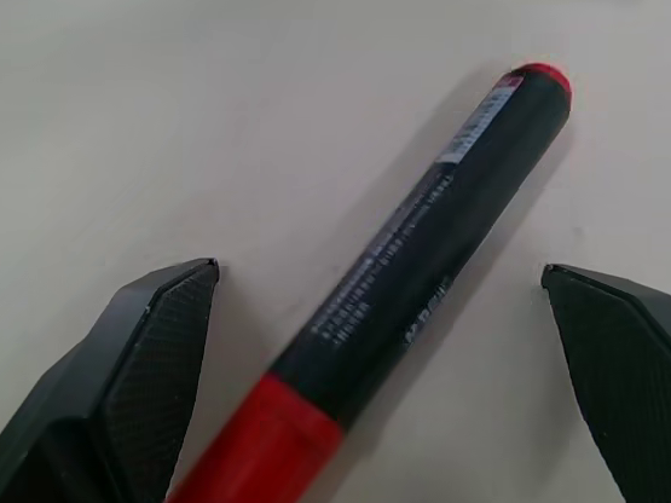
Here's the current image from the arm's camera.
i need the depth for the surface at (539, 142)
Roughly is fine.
The surface at (539, 142) sits about 11 cm away.
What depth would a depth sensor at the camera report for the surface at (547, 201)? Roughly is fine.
Its depth is about 12 cm.
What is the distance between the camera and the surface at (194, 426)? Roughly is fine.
10 cm or so.
